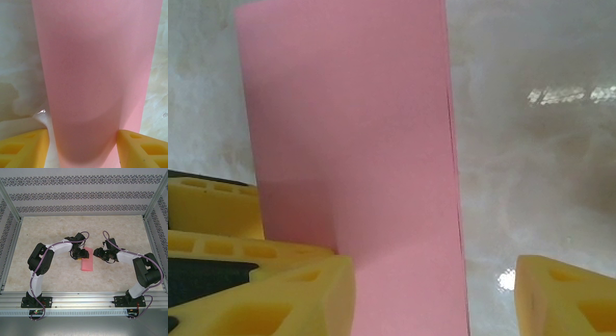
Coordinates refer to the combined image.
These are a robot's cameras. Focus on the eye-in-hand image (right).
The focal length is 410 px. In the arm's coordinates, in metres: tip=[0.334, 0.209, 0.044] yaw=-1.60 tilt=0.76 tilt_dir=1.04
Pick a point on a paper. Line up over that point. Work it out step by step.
Paper: pixel (350, 136)
Spot straight below the gripper: (511, 229)
Error right in the image ~ -0.050 m
Error up in the image ~ 0.025 m
Image right, in the arm's axes = (cos(yaw), sin(yaw)) = (cos(-1.60), sin(-1.60)) = (-0.029, -1.000)
Image up, in the arm's axes = (-sin(yaw), cos(yaw)) = (1.000, -0.029)
Move = error right * image right + error up * image up = -0.050 * (-0.029, -1.000) + 0.025 * (1.000, -0.029) = (0.026, 0.049) m
Goal = tip + move = (0.334, 0.209) + (0.026, 0.049) = (0.360, 0.258) m
Length of the move = sqrt(0.026**2 + 0.049**2) = 0.055 m
Lined up already (within 0.02 m)? 0.055 >= 0.02, so no
